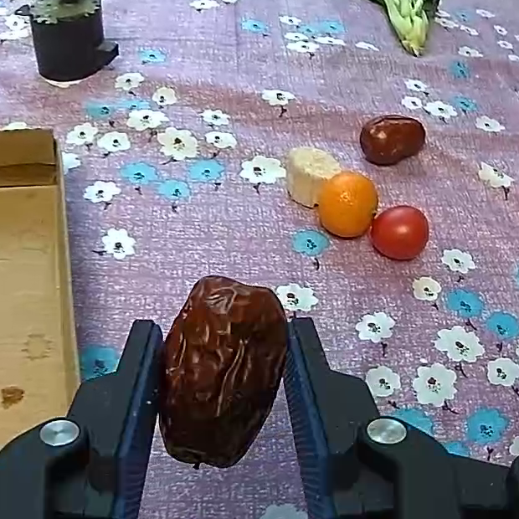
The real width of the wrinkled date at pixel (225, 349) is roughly 2.5 cm.
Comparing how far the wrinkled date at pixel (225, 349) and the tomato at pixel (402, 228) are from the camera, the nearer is the wrinkled date.
